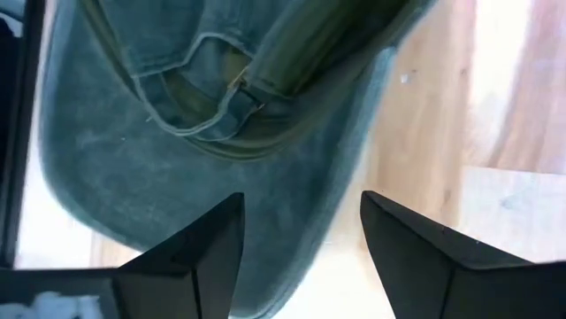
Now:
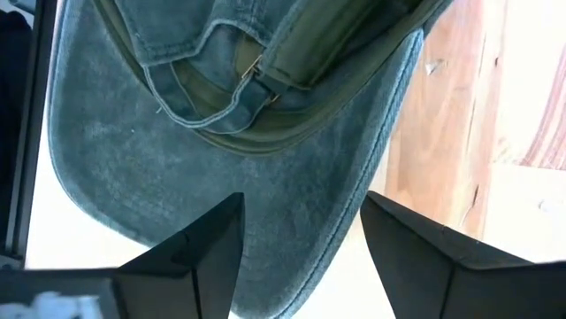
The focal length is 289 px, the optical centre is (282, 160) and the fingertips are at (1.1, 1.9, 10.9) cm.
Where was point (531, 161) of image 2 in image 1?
[496, 163]
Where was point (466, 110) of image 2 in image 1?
[438, 116]
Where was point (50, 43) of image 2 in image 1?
[39, 54]
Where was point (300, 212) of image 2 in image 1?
[285, 215]
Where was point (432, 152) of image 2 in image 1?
[408, 156]
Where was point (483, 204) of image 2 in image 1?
[455, 203]
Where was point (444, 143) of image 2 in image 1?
[419, 146]
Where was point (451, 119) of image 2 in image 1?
[425, 124]
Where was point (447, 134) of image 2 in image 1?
[421, 138]
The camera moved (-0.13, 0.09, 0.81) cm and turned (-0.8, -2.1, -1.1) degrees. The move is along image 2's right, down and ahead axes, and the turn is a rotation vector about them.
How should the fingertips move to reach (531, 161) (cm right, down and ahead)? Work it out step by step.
In image 1: (496, 163)
Lens distortion: small
Without the rotation = (496, 163) rotated by (0.8, 2.1, 1.1) degrees = (513, 163)
Shift in x = 513 - 531 = -18 px
Pixels from centre = 513 - 282 = 231 px
Depth = (focal length * move right - pixels from centre * move ahead) / shift = (289 * (-0.13) - 231 * 0.81) / (-18) = (-37.57 - 187.11) / (-18) = -224.68 / (-18) = 12.5 cm
Right of the camera = (x - centre x) * depth / focal length = (531 - 282) * 12.5 / 289 = 10.8 cm
Down from the camera = (y - centre y) * depth / focal length = (161 - 160) * 12.5 / 289 = 0.0 cm
Offset = (right, down, depth) - fingertips = (10.8, 0.0, 12.5) - (1.1, 1.9, 10.9) = (9.7, -1.9, 1.6) cm
Between the fingers? no
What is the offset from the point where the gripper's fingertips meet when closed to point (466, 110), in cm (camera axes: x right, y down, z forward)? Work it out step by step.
In image 1: (438, 116)
Lens distortion: small
Without the rotation = (438, 116) rotated by (0.8, 2.1, 1.1) degrees = (453, 114)
Shift in x = 453 - 466 = -13 px
Pixels from centre = 453 - 282 = 171 px
Depth = (focal length * move right - pixels from centre * move ahead) / shift = (289 * (-0.13) - 171 * 0.81) / (-13) = (-37.57 - 138.51) / (-13) = -176.08 / (-13) = 13.5 cm
Right of the camera = (x - centre x) * depth / focal length = (466 - 282) * 13.5 / 289 = 8.6 cm
Down from the camera = (y - centre y) * depth / focal length = (110 - 160) * 13.5 / 289 = -2.3 cm
Offset = (right, down, depth) - fingertips = (8.6, -2.3, 13.5) - (1.1, 1.9, 10.9) = (7.5, -4.2, 2.6) cm
Between the fingers? no
